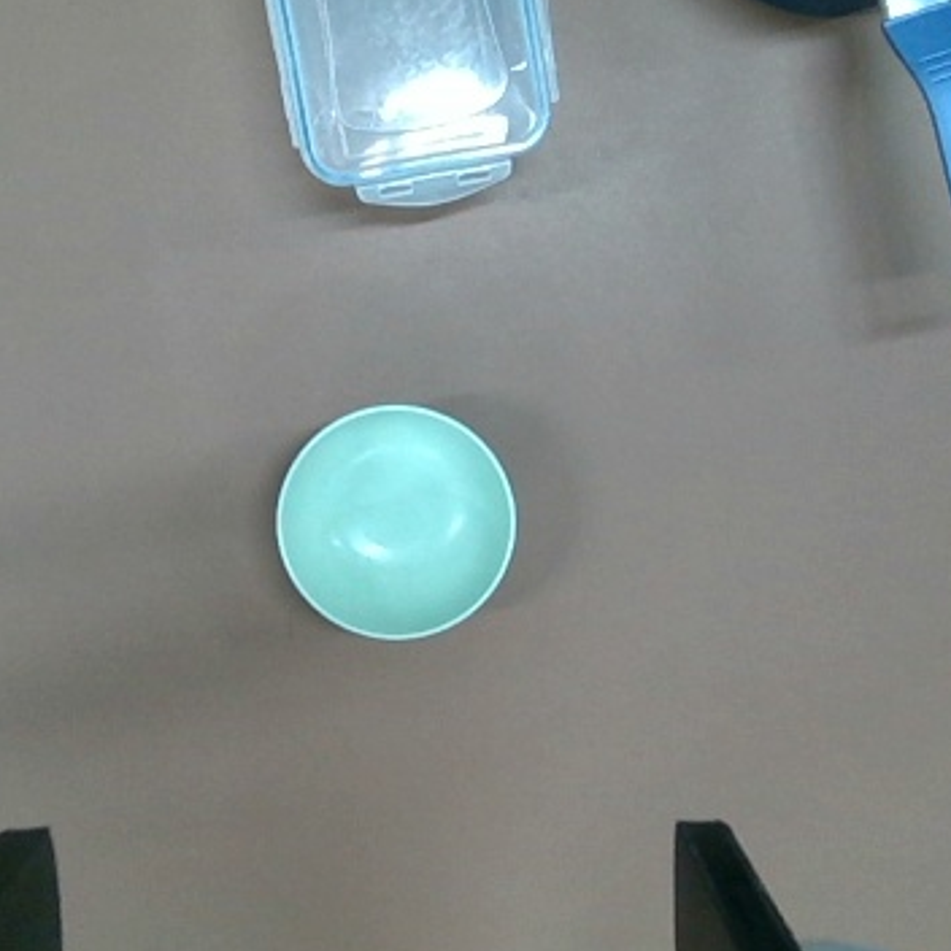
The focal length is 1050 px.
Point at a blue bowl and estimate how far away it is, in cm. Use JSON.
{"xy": [395, 525], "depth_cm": 62.4}
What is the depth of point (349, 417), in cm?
59.7
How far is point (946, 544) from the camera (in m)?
0.636
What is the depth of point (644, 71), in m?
0.597
